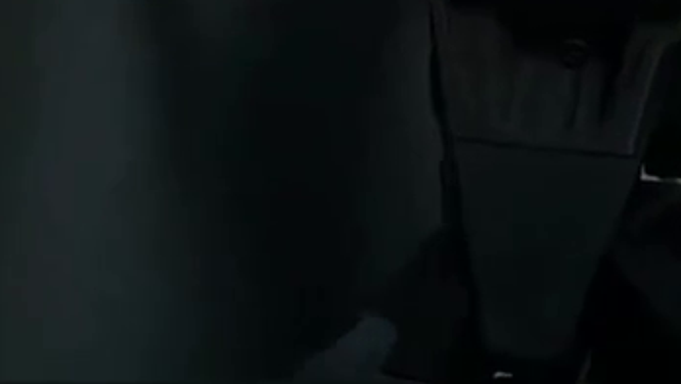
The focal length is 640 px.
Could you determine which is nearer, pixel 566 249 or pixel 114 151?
pixel 566 249

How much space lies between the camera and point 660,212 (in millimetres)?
133

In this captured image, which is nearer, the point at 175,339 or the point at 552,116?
the point at 552,116

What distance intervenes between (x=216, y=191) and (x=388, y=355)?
0.306 metres

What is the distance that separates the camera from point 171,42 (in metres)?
0.409

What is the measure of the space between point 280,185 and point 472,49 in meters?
0.278

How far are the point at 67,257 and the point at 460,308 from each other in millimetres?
284

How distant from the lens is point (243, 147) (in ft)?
1.248

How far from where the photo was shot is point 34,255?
0.323m

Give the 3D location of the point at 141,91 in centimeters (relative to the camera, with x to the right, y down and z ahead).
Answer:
(-11.1, -5.8, 38.4)

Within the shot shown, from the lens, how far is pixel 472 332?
0.085m

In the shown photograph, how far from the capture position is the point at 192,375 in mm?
309

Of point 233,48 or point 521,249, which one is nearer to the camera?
point 521,249

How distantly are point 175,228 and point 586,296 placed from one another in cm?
28.4

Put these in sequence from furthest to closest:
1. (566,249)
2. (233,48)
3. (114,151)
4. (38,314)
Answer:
(233,48), (114,151), (38,314), (566,249)

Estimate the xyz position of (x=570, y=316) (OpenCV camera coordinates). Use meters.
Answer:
(0.031, 0.017, 0.083)

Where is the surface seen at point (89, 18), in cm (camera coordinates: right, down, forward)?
(-14.7, -10.4, 40.2)

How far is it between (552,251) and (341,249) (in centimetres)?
27.7

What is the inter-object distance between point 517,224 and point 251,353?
9.94 inches

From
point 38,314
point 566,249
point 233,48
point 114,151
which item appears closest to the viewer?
point 566,249

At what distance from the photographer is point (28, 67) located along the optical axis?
375mm

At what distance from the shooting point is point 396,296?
79 millimetres

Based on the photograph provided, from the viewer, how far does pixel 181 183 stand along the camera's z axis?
0.359 metres
